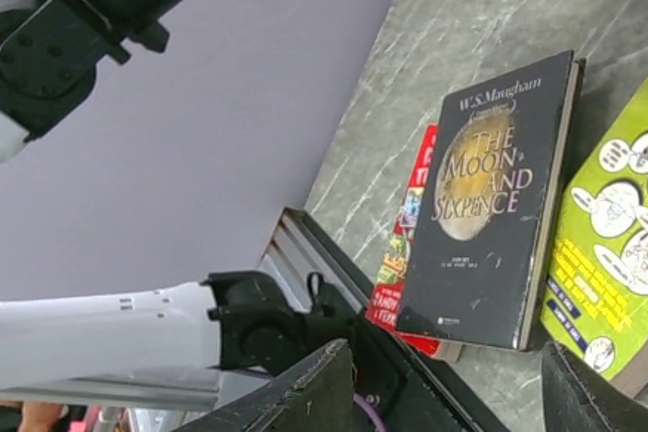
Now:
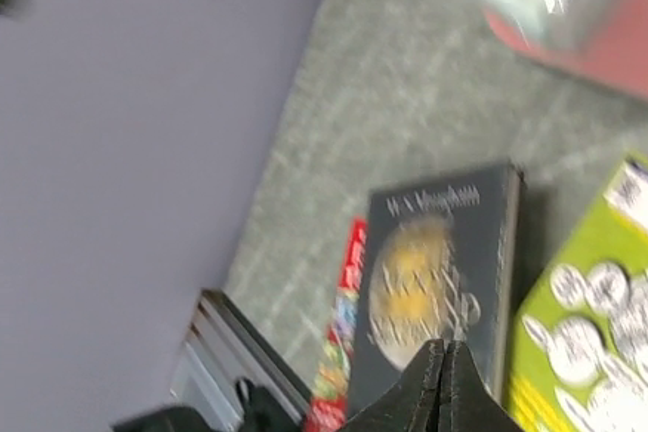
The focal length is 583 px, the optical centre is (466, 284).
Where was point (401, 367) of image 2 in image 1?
[457, 237]
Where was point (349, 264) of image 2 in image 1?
[420, 166]
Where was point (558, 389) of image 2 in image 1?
[597, 246]
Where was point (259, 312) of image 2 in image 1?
[334, 222]
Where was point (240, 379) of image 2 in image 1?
[312, 274]
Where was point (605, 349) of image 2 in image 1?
[642, 205]
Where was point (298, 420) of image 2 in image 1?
[358, 310]
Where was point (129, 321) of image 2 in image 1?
[219, 226]
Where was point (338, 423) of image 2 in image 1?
[395, 302]
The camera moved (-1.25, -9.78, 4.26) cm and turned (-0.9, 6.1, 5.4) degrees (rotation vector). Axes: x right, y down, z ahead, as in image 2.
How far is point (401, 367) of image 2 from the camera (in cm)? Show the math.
In image 1: (457, 237)
Lens distortion: small
With the camera's turn undone = (457, 237) rotated by (0.9, -6.1, -5.4) degrees = (390, 231)
Parallax in y = 231 − 367 = -136 px
Pixels from centre = 231 − 284 = -53 px
Depth = (focal length × move down − pixels from centre × move ahead) ÷ parallax = (583 × (-9.78) − (-53) × 4.26) ÷ (-136) = (-5701.74 − (-225.78)) ÷ (-136) = -5475.96 ÷ (-136) = 40.3 cm
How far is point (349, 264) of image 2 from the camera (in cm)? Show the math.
In image 1: (420, 166)
Lens distortion: small
With the camera's turn undone = (420, 166) rotated by (0.9, -6.1, -5.4) degrees = (345, 162)
Parallax in y = 162 − 264 = -102 px
Pixels from centre = 162 − 284 = -122 px
Depth = (focal length × move down − pixels from centre × move ahead) ÷ parallax = (583 × (-9.78) − (-122) × 4.26) ÷ (-102) = (-5701.74 − (-519.72)) ÷ (-102) = -5182.02 ÷ (-102) = 50.8 cm
